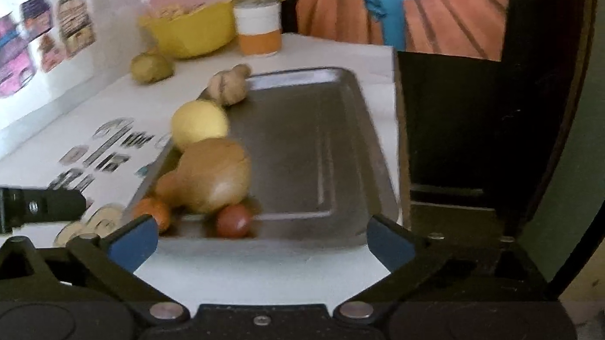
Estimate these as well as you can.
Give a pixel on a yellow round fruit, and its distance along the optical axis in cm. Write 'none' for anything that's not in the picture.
x=200, y=123, 29 centimeters
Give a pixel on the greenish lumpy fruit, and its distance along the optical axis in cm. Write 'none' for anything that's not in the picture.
x=150, y=65, 50 centimeters
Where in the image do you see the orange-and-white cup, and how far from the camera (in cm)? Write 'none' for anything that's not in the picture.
x=258, y=30, 54 centimeters
